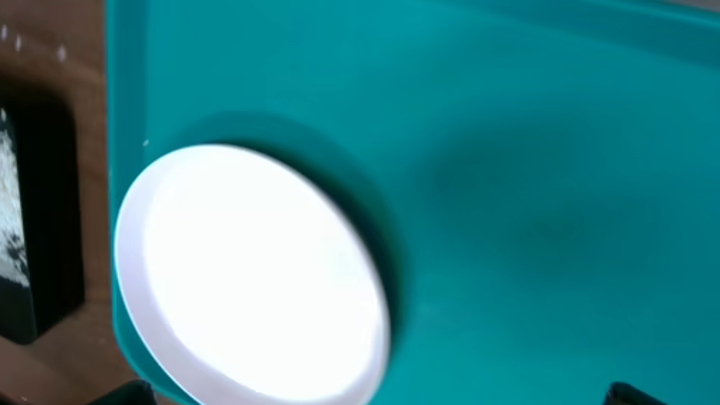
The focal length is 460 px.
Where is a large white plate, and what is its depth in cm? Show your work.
Location: (254, 287)
Edges: (139, 176), (366, 403)
Apparent size = √((366 - 139)² + (403 - 176)²) = 321 px
True size ≈ 19.6 cm
Depth = focal length · true size / apparent size = 460 · 19.6 / 321 = 28.1 cm
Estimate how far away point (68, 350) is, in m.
0.403
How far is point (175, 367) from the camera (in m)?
0.336
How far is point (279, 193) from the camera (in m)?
0.264
